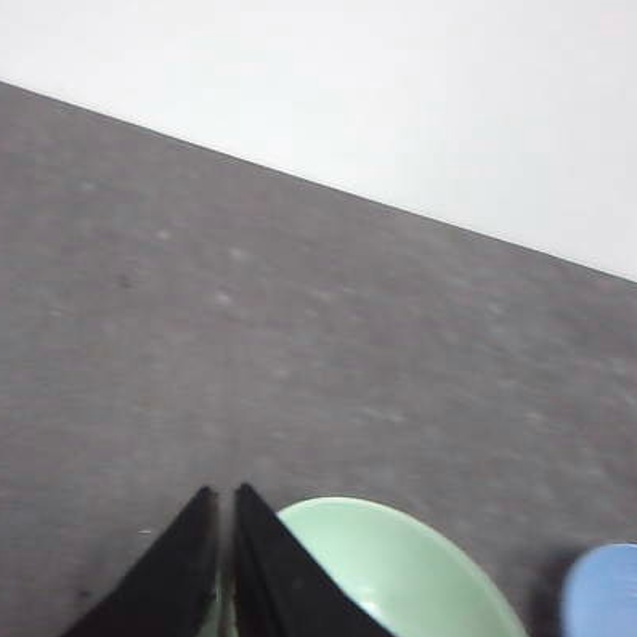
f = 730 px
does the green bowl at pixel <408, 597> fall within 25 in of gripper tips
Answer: yep
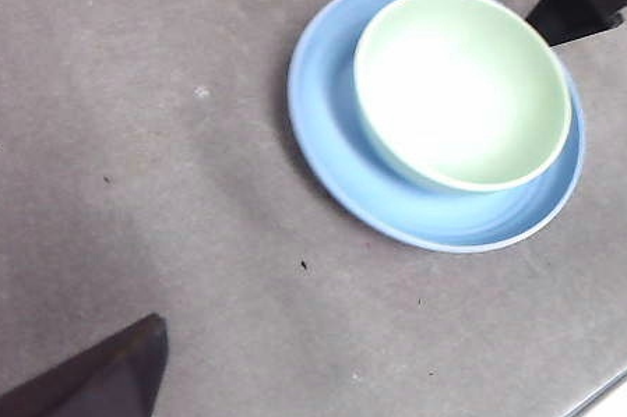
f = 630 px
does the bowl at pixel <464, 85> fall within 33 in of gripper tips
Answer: yep
